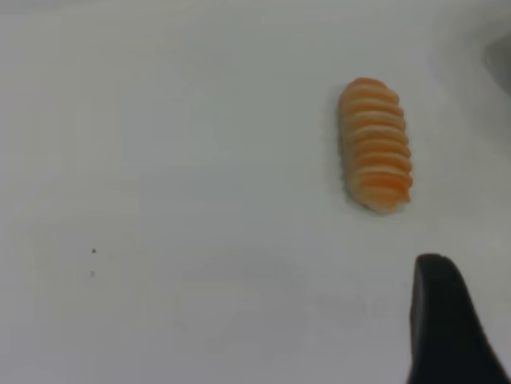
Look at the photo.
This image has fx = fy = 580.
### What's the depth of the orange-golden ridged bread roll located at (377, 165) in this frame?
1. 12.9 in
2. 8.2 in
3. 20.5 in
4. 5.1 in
3. 20.5 in

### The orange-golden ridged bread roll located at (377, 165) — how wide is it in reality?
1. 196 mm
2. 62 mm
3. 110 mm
2. 62 mm

